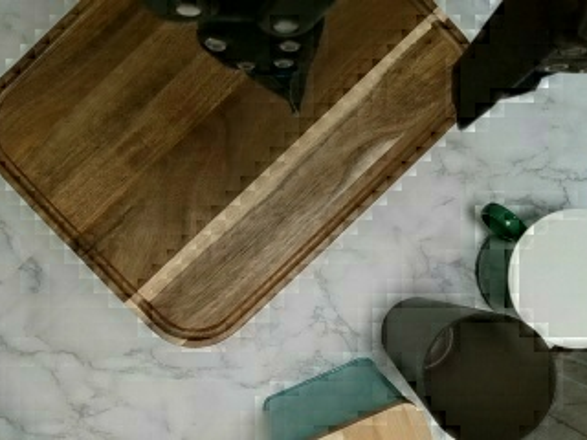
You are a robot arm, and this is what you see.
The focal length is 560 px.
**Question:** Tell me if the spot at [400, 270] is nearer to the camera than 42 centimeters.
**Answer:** No.

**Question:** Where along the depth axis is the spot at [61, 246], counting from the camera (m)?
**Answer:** About 0.522 meters from the camera.

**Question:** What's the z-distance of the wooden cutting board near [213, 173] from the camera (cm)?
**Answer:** It's 51.6 centimeters away.

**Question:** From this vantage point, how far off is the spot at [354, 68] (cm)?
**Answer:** Somewhere near 52.4 centimeters.

